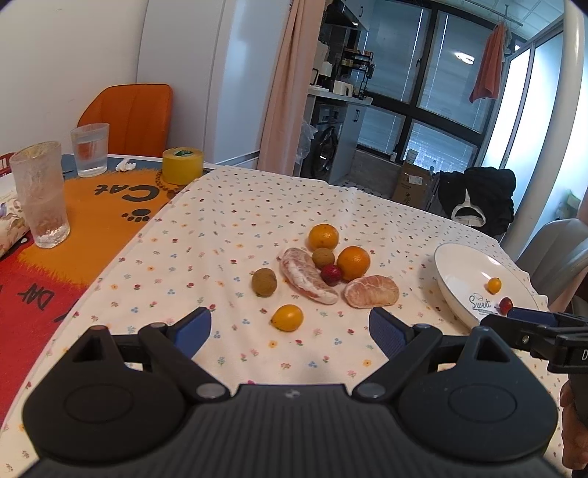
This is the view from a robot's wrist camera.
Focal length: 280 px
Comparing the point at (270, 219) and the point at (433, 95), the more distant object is the point at (433, 95).
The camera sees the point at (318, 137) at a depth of 171 centimeters.
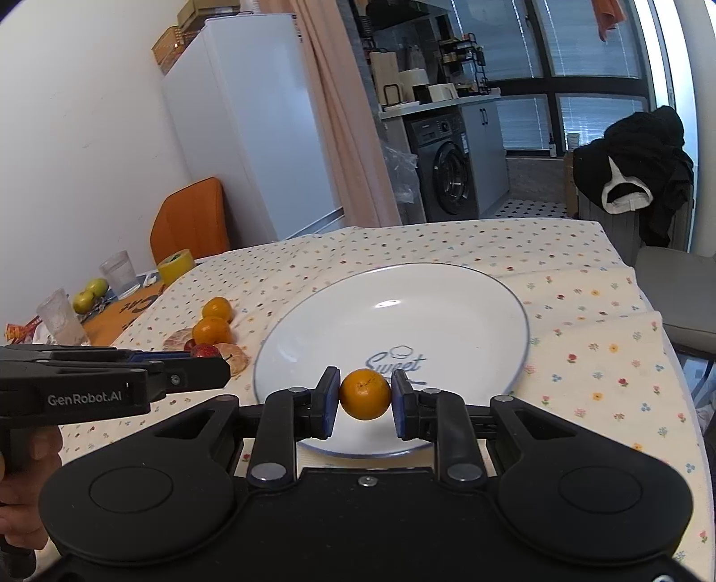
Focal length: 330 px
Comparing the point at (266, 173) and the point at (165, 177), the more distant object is the point at (165, 177).
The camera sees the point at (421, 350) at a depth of 26 centimeters.
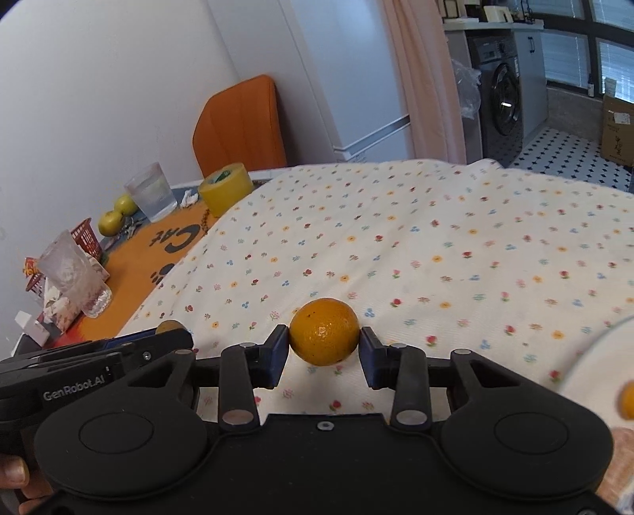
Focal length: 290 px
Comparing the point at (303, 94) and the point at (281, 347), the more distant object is the point at (303, 94).
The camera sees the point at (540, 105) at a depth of 156 centimeters.
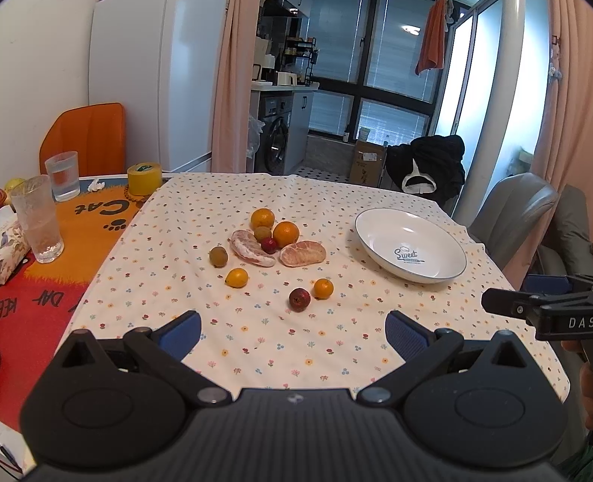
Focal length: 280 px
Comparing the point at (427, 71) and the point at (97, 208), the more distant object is the point at (427, 71).
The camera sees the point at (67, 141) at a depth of 83 centimeters.
